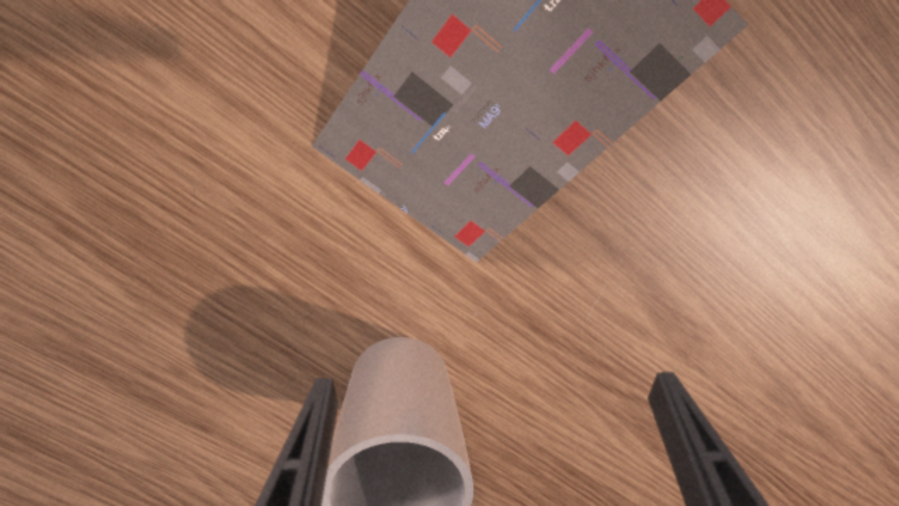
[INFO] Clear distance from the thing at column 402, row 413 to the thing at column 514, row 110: 2.2 in
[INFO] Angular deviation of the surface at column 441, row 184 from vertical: 69 degrees
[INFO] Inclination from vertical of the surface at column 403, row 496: 3 degrees
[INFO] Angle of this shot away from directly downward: 23 degrees
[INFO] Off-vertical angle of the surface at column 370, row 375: 4 degrees
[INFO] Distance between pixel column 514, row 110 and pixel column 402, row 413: 5.4 in
